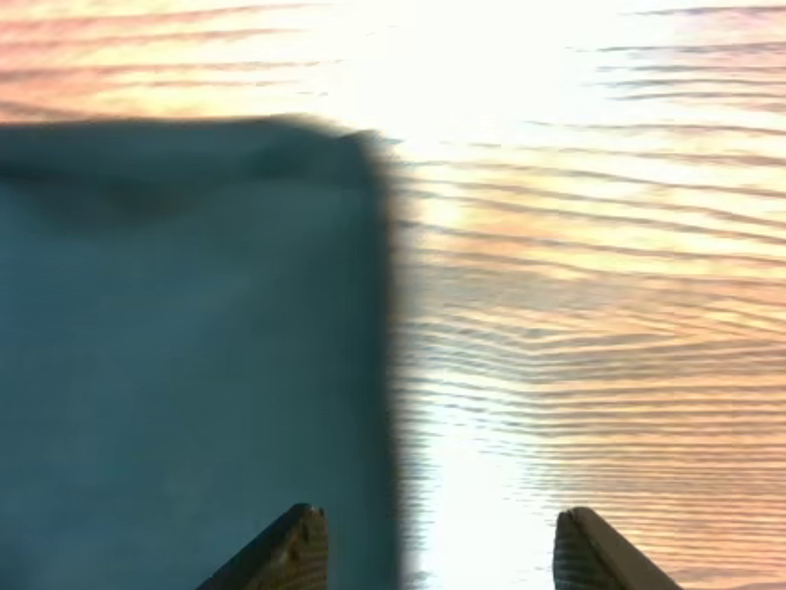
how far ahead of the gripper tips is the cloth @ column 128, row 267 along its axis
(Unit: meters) 0.117
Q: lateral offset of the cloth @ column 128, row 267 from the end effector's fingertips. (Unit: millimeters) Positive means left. +107
